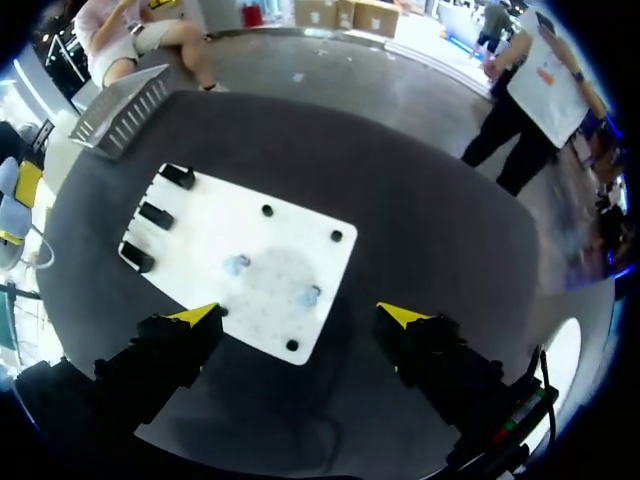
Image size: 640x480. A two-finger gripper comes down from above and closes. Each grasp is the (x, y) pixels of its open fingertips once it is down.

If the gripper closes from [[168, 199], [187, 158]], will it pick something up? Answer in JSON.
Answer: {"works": true}

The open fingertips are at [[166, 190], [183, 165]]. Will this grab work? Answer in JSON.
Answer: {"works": true}

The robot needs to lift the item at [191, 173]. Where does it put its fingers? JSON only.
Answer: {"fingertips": [[160, 179], [205, 179]]}

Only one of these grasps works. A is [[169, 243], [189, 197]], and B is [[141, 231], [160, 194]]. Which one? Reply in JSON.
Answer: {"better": "B", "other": "slips"}

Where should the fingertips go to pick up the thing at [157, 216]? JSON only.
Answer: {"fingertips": [[152, 231], [166, 204]]}

